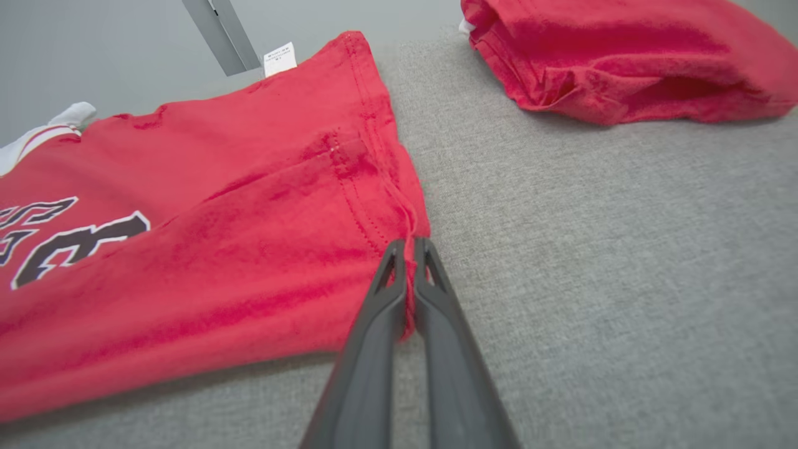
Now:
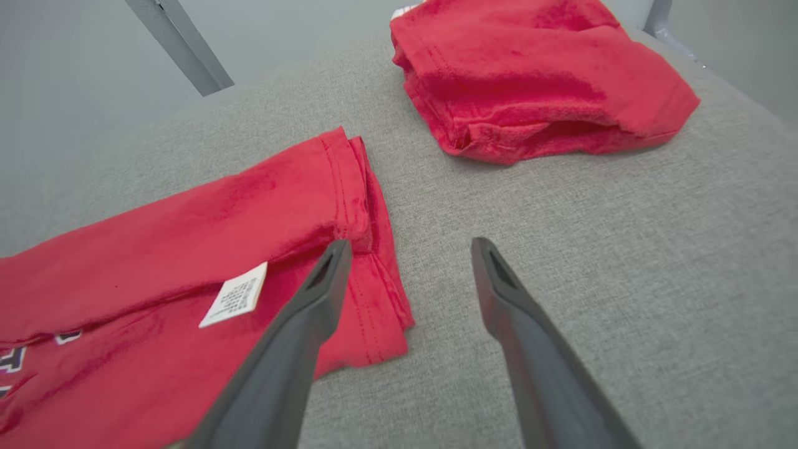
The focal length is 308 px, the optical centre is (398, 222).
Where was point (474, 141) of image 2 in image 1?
[578, 86]
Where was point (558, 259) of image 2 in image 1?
[688, 226]
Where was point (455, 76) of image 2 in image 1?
[549, 23]
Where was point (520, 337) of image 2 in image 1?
on the gripper
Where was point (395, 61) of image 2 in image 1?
[467, 21]
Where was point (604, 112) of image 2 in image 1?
[729, 65]
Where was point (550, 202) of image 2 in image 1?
[663, 167]
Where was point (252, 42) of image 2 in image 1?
[290, 36]
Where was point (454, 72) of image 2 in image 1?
[549, 18]
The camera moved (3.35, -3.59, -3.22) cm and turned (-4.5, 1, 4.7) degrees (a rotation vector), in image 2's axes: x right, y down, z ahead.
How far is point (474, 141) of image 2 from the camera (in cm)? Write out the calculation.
In image 1: (578, 86)
Lens distortion: small
Corrected for the turn = (578, 86) rotated by (4.5, -1, -4.7) degrees = (565, 43)
Parallax in y = 43 - 141 = -98 px
Pixels from centre = 43 - 222 = -179 px
Depth = (focal length × move down - pixels from centre × move ahead) / parallax = (308 × (-3.59) - (-179) × (-3.22)) / (-98) = (-1105.72 - 576.38) / (-98) = -1682.1 / (-98) = 17.2 cm
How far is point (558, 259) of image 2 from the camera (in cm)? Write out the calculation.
In image 1: (688, 226)
Lens distortion: too large to triangulate
Depth ≈ 15.3 cm
